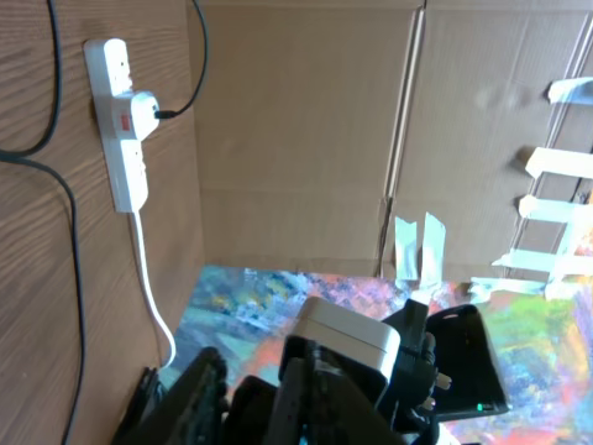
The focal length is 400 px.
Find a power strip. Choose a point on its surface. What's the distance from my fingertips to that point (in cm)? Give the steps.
Where the fingertips would meet: pixel (265, 365), depth ≈ 9.5 cm
Power strip: pixel (126, 106), depth ≈ 43.6 cm
Ahead = object depth - fingertip depth = 43.6 - 9.5 = 34.1 cm
Right of the fingertips ≈ -15.4 cm
Down from the fingertips ≈ -16.0 cm
Total distance = √(ahead² + right² + down²) = √(34.1² + (-15.4)² + (-16.0)²) = 40.7 cm
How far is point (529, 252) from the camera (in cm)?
94.9
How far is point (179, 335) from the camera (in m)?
1.16
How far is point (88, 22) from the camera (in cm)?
42.9
